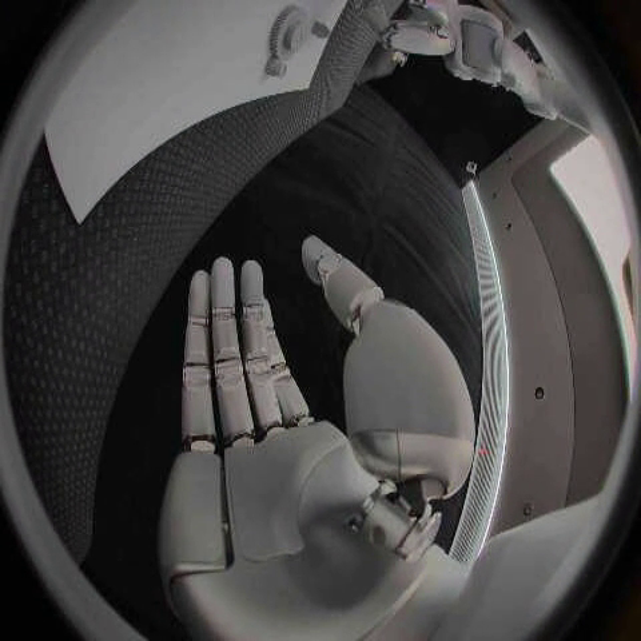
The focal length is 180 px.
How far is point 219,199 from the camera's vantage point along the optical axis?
226 millimetres

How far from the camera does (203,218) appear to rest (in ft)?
0.70

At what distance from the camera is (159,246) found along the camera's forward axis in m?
0.15

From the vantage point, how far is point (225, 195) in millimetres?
234

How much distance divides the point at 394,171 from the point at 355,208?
0.72 metres

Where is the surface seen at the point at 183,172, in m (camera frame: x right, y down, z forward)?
(-0.135, -0.121, 0.132)

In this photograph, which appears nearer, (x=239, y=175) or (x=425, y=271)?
(x=239, y=175)

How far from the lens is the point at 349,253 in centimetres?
74.4

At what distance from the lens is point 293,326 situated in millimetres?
575

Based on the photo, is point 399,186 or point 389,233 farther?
point 399,186

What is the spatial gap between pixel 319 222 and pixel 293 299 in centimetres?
32.9

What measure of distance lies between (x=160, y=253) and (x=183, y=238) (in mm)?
40

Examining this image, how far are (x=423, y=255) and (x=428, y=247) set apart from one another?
111 mm

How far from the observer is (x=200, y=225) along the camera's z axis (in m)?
0.21

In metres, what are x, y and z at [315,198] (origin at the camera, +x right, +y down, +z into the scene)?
(0.002, -0.457, 0.771)

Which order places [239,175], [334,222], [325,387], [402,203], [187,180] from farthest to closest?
[402,203] > [334,222] > [325,387] > [239,175] > [187,180]

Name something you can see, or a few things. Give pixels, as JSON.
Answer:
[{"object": "bright light strip", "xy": [488, 362]}]

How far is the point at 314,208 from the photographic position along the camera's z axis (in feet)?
2.46
